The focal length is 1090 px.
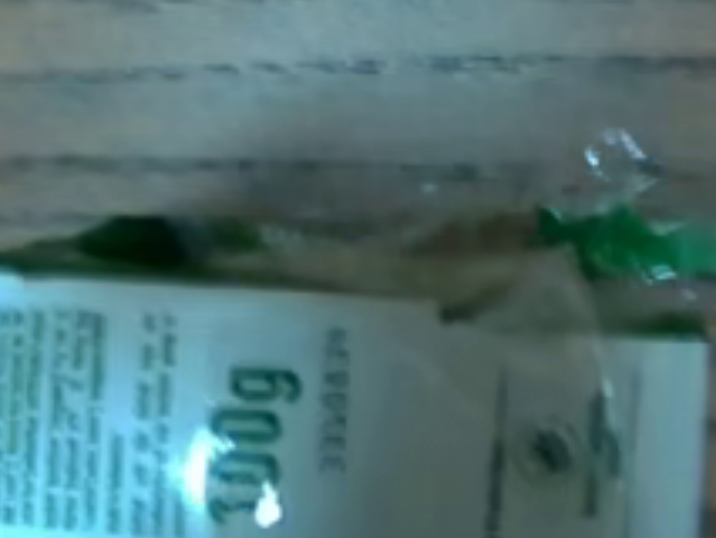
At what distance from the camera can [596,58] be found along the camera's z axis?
0.105 m

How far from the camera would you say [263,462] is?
77mm

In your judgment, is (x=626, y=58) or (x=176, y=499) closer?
(x=176, y=499)

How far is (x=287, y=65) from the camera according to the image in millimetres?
104

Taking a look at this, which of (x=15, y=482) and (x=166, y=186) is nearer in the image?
(x=15, y=482)

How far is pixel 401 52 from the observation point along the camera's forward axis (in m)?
0.104

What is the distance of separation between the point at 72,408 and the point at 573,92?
0.056 meters

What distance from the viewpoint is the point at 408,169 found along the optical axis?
104 millimetres

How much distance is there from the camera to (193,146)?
0.339 feet

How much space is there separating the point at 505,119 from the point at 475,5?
1.1 centimetres

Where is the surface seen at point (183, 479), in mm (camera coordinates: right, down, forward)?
(-13, 15, 77)

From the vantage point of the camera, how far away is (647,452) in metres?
0.078

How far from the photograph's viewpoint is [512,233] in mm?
104

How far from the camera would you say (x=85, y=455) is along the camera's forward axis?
7.7 centimetres

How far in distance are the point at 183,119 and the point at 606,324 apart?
0.150 feet

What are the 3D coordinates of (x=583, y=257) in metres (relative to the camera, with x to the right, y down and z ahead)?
(0.020, -0.001, 0.102)

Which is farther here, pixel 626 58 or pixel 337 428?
pixel 626 58

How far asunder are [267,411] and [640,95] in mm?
50

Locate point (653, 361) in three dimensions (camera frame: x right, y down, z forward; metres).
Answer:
(0.020, 0.006, 0.078)

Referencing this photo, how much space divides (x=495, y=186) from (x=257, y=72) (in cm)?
2.5
